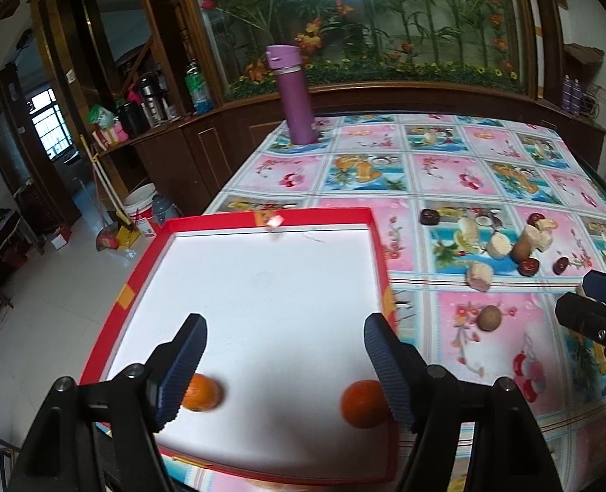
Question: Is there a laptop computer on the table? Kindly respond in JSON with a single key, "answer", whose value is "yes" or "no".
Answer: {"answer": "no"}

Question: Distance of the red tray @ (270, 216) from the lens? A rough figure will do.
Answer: about 297 mm

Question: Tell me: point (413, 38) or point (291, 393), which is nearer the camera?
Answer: point (291, 393)

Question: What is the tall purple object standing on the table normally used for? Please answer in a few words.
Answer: Holding drinks.

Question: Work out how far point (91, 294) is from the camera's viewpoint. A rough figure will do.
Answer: about 1416 mm

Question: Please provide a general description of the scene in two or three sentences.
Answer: The photograph shows an indoor room with a table covered by a colourful, patterned tablecloth, seen from behind dark gripper fingers. On the table are a shallow tray holding round orange objects, a tall bottle, and a scattering of small brown, dark red and pale items. Wooden furnishings and a panel decorated with plants and flowers are visible in the background.

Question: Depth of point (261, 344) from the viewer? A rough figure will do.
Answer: about 208 mm

